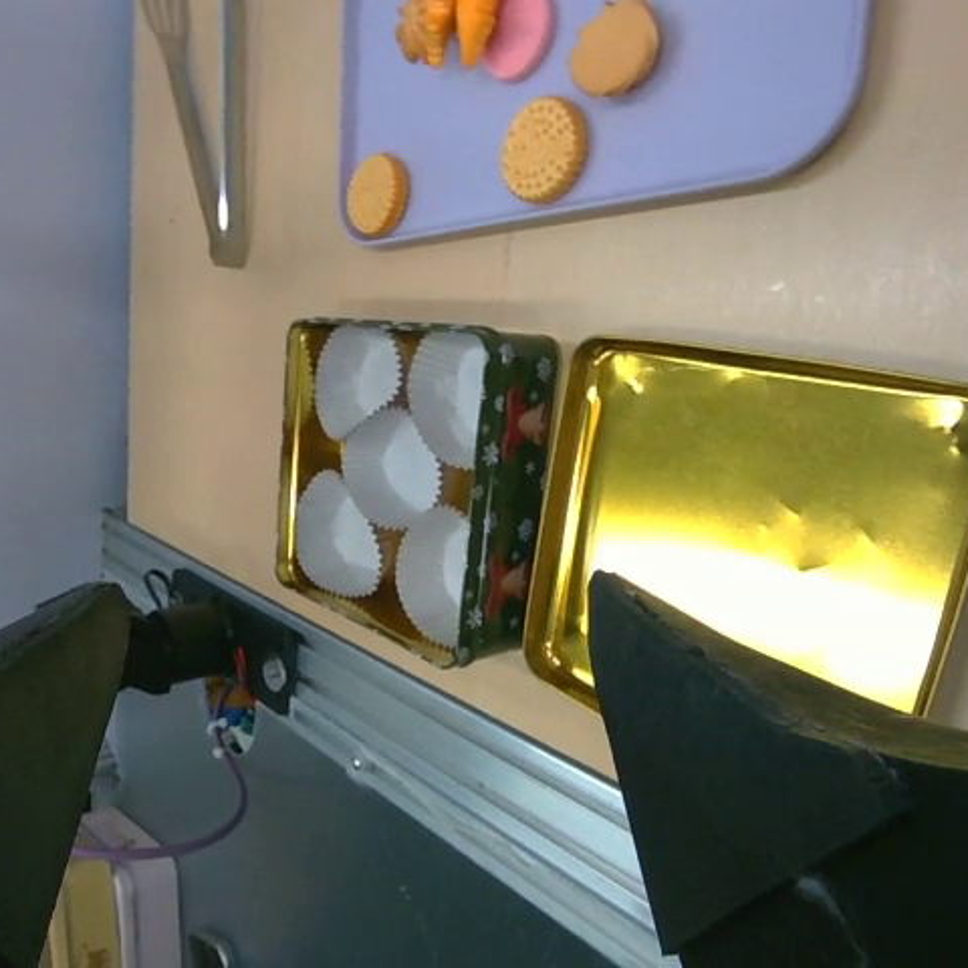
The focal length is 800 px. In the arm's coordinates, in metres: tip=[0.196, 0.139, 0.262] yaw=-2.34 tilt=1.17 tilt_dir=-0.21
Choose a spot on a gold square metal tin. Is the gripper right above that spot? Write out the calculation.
Gold square metal tin: at (797, 503)
Going straight down, the gripper lands at: (865, 544)
Offset right in the picture: about -0.024 m
Offset up in the picture: about 0.017 m
Picture right, in the arm's axes = (cos(yaw), sin(yaw)) = (cos(-2.34), sin(-2.34)) = (-0.696, -0.718)
Picture up, in the arm's axes = (-sin(yaw), cos(yaw)) = (0.718, -0.696)
Move = offset right * picture right + offset up * picture up = -0.024 * (-0.696, -0.718) + 0.017 * (0.718, -0.696) = (0.029, 0.005) m
New position = tip + move = (0.196, 0.139) + (0.029, 0.005) = (0.225, 0.144) m
Length of the move = sqrt(0.029^2 + 0.005^2) = 0.029 m
Lined up (within 0.02 m)? 0.029 >= 0.02, so no
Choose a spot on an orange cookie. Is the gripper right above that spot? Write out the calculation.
Orange cookie: at (547, 142)
Going straight down, the gripper lands at: (865, 544)
Offset right in the picture: about -0.125 m
Offset up in the picture: about 0.191 m
Picture right, in the arm's axes = (cos(yaw), sin(yaw)) = (cos(-2.34), sin(-2.34)) = (-0.696, -0.718)
Picture up, in the arm's axes = (-sin(yaw), cos(yaw)) = (0.718, -0.696)
Move = offset right * picture right + offset up * picture up = -0.125 * (-0.696, -0.718) + 0.191 * (0.718, -0.696) = (0.224, -0.043) m
New position = tip + move = (0.196, 0.139) + (0.224, -0.043) = (0.420, 0.096) m
Length of the move = sqrt(0.224^2 + (-0.043)^2) = 0.228 m
Lined up (within 0.02 m)? 0.228 >= 0.02, so no
